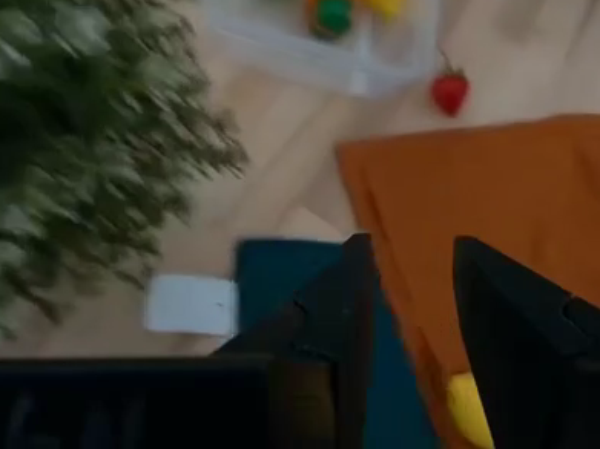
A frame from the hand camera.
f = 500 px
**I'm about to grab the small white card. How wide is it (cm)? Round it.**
about 4 centimeters

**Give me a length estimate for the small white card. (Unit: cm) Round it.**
about 5 centimeters

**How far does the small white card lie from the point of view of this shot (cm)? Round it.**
about 31 centimeters

